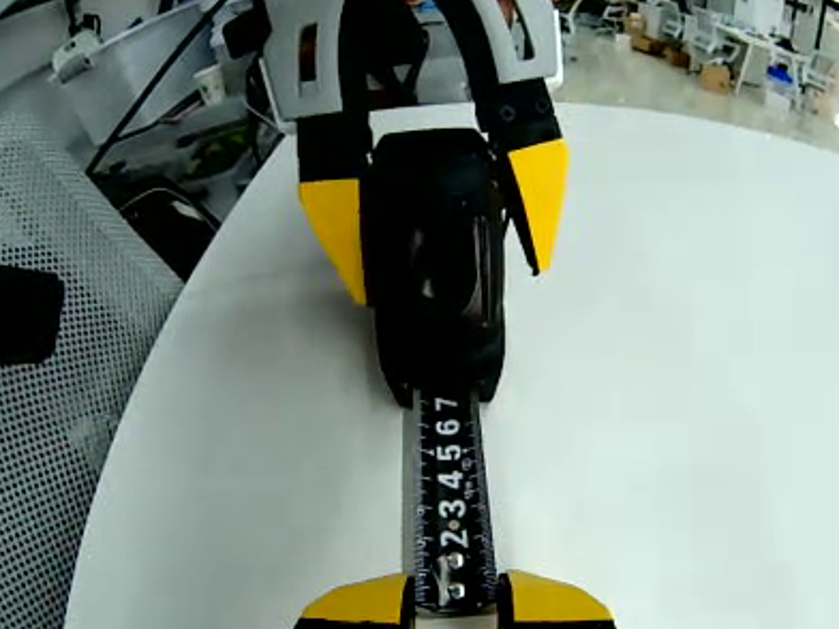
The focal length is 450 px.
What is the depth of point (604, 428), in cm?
16.6
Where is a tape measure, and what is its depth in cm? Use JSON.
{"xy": [454, 540], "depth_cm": 12.4}
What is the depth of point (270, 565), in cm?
13.2
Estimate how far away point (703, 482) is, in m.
0.147
